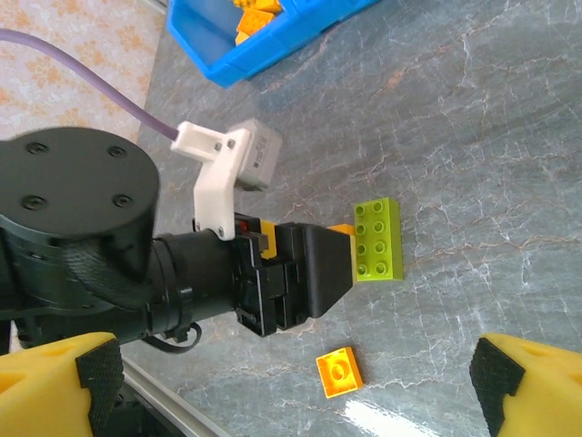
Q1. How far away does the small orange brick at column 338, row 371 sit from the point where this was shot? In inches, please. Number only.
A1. 11.4

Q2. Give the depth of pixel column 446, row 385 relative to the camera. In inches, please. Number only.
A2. 9.5

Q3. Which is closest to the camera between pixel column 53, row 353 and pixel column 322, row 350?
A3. pixel column 53, row 353

